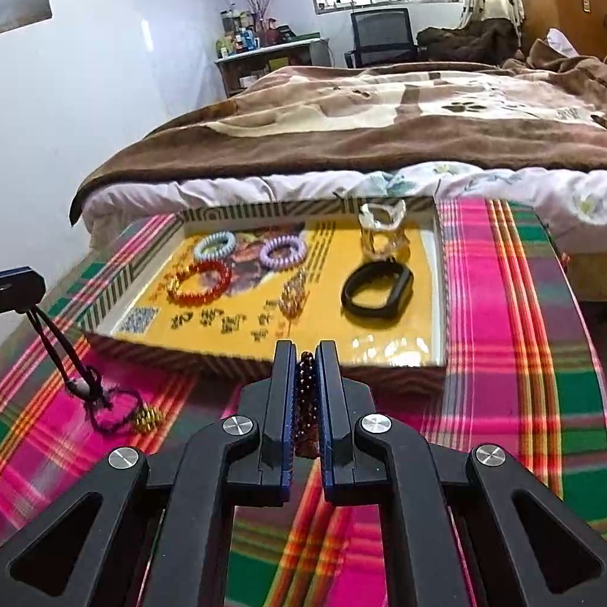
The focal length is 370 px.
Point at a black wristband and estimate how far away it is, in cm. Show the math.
Pixel: (375, 270)
Endpoints: (344, 285), (411, 292)
Size in pixels = √((411 - 344)² + (292 - 285)²) = 67 px
Actual size ≈ 5.8 cm
Distance from the camera = focal length · actual size / size in pixels = 370 · 5.8 / 67 = 32.0 cm
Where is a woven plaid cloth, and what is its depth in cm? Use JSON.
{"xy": [525, 386], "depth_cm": 21.2}
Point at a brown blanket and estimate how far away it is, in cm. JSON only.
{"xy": [551, 111], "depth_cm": 89.1}
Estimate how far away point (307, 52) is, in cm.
230.7
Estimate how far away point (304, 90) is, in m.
1.244
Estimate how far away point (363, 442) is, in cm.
7.0
